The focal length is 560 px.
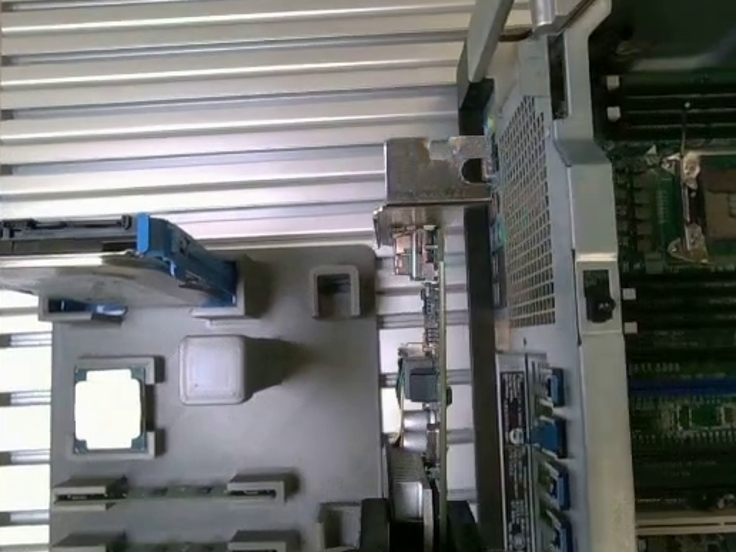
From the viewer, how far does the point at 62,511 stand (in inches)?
13.92

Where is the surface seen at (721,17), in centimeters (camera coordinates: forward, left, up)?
(32.1, -20.0, 14.6)

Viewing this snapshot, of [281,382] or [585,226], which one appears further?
[281,382]

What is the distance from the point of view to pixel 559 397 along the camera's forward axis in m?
0.223

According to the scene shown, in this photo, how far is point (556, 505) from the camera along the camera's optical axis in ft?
0.734

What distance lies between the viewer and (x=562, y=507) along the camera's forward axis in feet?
0.717

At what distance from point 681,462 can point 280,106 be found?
355 millimetres

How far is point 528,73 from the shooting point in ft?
0.775

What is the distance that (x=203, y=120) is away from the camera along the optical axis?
1.318 feet

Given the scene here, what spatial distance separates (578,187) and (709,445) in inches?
9.26

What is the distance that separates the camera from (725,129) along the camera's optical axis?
36.9 cm

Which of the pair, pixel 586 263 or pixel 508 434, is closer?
pixel 586 263

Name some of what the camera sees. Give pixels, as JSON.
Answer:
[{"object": "gpu", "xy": [424, 367]}]

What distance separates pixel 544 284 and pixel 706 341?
0.572 ft

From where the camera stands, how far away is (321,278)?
347 mm

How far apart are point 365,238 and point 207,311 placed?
116 millimetres

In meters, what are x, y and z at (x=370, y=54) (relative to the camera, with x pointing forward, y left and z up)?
(0.405, -0.002, 0.157)
